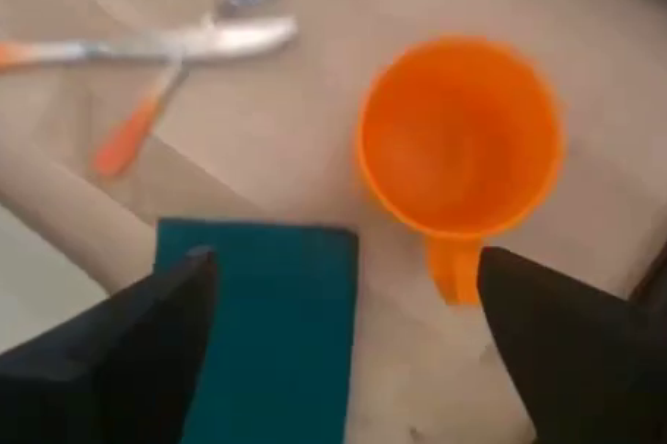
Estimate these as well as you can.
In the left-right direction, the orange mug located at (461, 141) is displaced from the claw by 8.6 centimetres to the right.
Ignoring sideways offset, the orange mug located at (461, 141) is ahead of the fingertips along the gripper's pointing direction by 18.1 centimetres.
